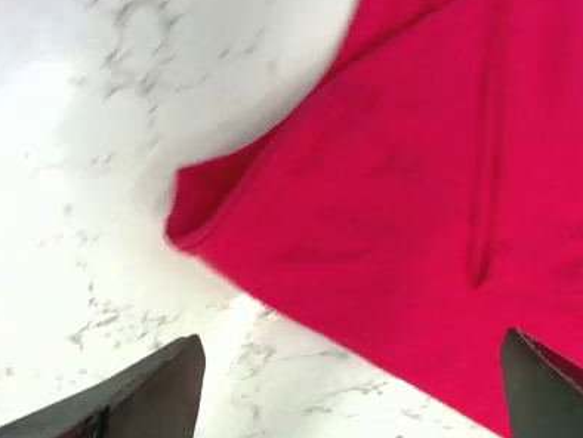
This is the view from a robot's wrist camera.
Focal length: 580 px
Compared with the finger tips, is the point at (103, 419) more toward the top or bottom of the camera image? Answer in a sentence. The point at (103, 419) is closer to the bottom edge than the finger tips.
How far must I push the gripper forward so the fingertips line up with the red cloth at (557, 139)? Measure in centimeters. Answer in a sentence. Depth-wise, along the approach, the red cloth at (557, 139) lies in front of the fingers by 17.5 cm.
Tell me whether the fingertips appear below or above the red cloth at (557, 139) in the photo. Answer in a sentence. The fingertips appear below the red cloth at (557, 139) in the photo.
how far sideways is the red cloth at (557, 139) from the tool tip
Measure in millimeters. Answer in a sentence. The side offset from the fingertips to the red cloth at (557, 139) works out to 111 mm to the right.
